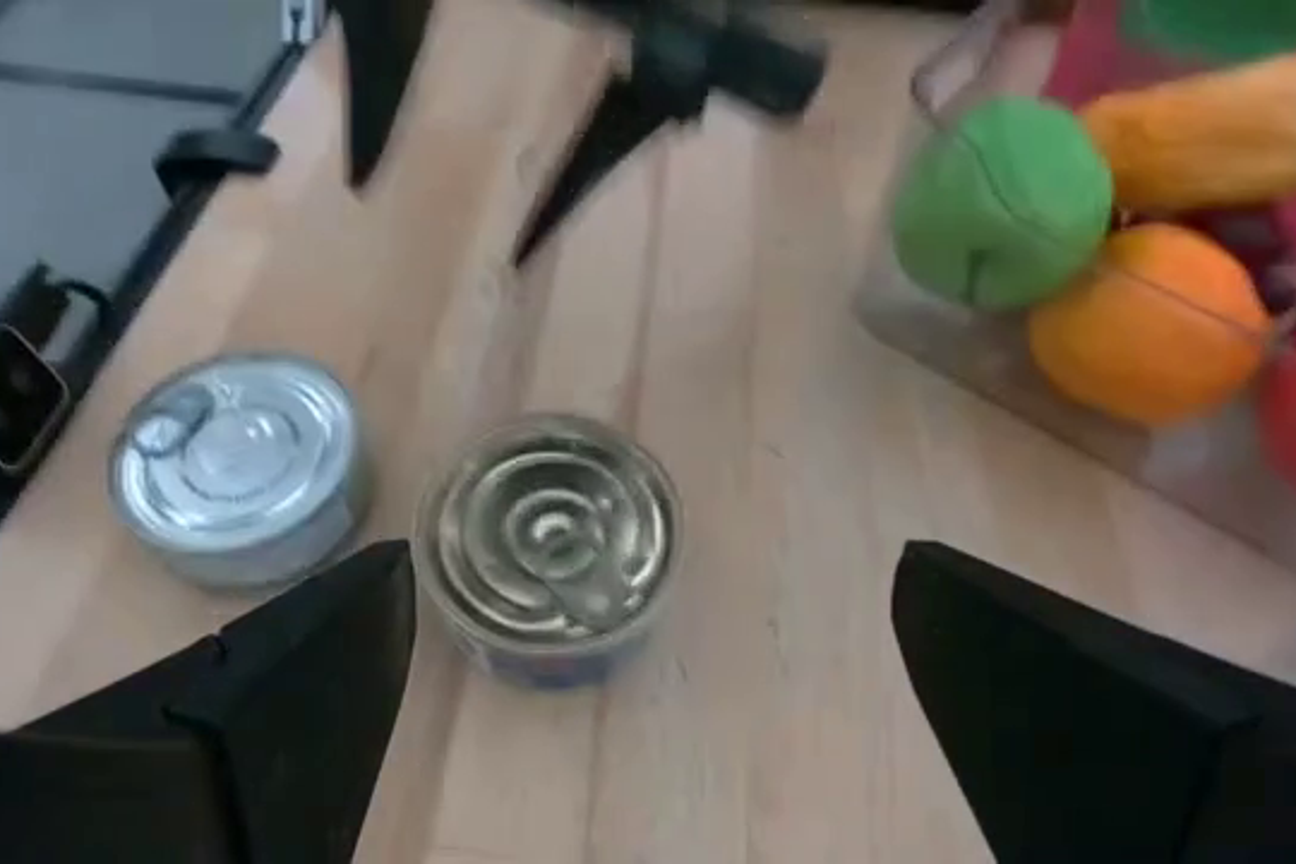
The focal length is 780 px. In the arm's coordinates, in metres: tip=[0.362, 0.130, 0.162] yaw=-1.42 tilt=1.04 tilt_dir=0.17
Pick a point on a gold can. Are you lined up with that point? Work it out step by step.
Gold can: at (546, 550)
Where the gripper would land, going straight down: (627, 825)
Offset right in the picture ≈ -0.023 m
Offset up in the picture ≈ 0.066 m
Picture right, in the arm's axes = (cos(yaw), sin(yaw)) = (cos(-1.42), sin(-1.42)) = (0.150, -0.989)
Picture up, in the arm's axes = (-sin(yaw), cos(yaw)) = (0.989, 0.150)
Move = offset right × picture right + offset up × picture up = -0.023 × (0.150, -0.989) + 0.066 × (0.989, 0.150) = (0.062, 0.033) m
New position = tip + move = (0.362, 0.130) + (0.062, 0.033) = (0.424, 0.163) m
Distance to move = √(0.062² + 0.033²) = 0.070 m
Lined up (within 0.02 m)? 0.070 ≥ 0.02, so no
